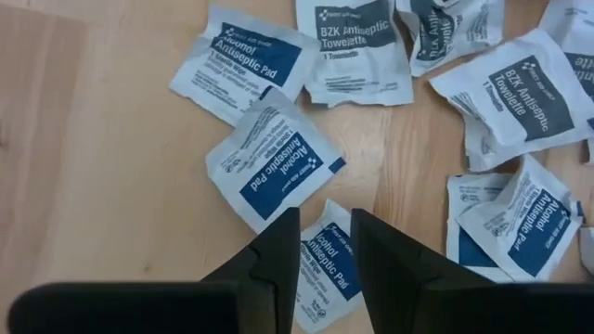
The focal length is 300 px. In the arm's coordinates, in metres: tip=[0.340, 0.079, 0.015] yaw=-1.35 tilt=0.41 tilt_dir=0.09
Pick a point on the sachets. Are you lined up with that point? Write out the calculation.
Sachets: pixel (274, 167)
Going straight down, the gripper lands at: (317, 211)
Error right in the image ≈ -0.019 m
Error up in the image ≈ 0.020 m
Image right, in the arm's axes = (cos(yaw), sin(yaw)) = (cos(-1.35), sin(-1.35)) = (0.219, -0.976)
Image up, in the arm's axes = (-sin(yaw), cos(yaw)) = (0.976, 0.219)
Move = error right × image right + error up × image up = -0.019 × (0.219, -0.976) + 0.020 × (0.976, 0.219) = (0.015, 0.023) m
New position = tip + move = (0.340, 0.079) + (0.015, 0.023) = (0.355, 0.102) m
Length of the move = √(0.015² + 0.023²) = 0.027 m
Lined up (within 0.02 m)? 0.027 ≥ 0.02, so no
